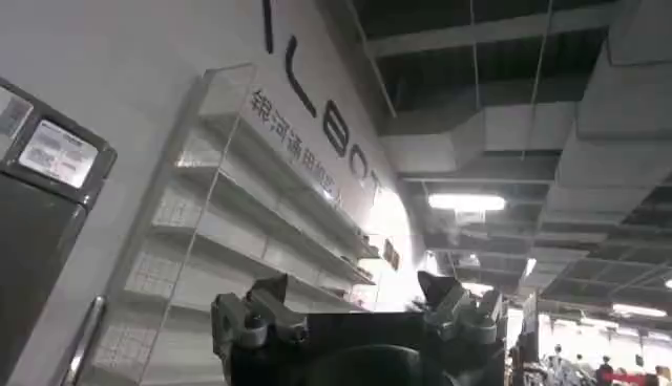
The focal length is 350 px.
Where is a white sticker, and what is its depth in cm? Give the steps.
Location: (57, 154)
Edge pixels: (48, 175), (70, 133)
Apparent span = sqrt((70 - 48)^2 + (175 - 133)^2) = 47 px
Physical span: about 8.3 cm
Distance from the camera = focal length * physical span / apparent span = 350 * 8.3 / 47 = 61.8 cm
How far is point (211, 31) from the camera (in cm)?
222.4
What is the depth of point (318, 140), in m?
3.576
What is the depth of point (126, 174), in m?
1.732
